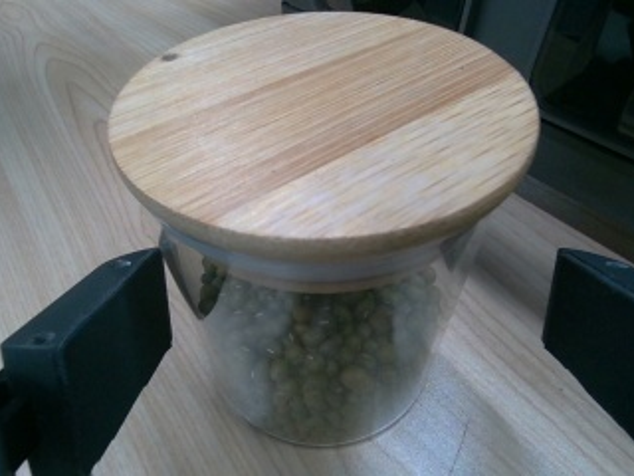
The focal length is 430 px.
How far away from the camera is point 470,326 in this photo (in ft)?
0.547

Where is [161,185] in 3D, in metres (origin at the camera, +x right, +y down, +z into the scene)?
(-0.025, -0.008, 0.069)

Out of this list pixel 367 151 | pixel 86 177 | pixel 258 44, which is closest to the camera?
pixel 367 151

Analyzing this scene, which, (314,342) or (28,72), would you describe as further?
(28,72)

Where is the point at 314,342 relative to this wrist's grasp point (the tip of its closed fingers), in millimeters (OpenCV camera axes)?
(-10, 15, -24)

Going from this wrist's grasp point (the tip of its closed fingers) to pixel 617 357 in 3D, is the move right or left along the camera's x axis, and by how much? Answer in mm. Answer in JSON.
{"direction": "right", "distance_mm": 43}

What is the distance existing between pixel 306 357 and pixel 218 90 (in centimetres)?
6.0

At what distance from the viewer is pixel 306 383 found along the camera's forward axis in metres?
0.102

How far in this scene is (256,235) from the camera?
0.202 ft

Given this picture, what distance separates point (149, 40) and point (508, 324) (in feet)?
0.960

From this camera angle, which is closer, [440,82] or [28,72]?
[440,82]

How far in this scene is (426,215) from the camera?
0.207 ft

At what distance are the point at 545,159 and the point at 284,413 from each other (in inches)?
5.26

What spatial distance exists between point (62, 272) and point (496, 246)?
0.184m

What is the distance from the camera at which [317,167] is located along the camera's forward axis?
0.234 ft

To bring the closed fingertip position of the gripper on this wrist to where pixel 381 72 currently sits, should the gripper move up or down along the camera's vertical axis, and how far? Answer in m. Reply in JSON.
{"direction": "up", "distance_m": 0.042}

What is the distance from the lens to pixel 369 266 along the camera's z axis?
69mm

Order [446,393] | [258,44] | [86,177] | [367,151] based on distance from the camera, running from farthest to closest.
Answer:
[86,177] → [446,393] → [258,44] → [367,151]

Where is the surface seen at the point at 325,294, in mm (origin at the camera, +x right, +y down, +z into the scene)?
(2, 10, 77)

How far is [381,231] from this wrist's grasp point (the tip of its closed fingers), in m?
0.051

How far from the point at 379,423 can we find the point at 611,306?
0.079 meters

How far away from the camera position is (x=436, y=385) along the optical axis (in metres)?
0.151

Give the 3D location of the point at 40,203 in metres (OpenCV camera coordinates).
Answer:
(-0.128, -0.016, 0.200)

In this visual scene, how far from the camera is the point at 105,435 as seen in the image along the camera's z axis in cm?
7.0

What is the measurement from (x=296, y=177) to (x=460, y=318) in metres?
0.123

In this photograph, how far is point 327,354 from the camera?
3.60 inches

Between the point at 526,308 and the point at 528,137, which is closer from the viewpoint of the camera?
the point at 528,137
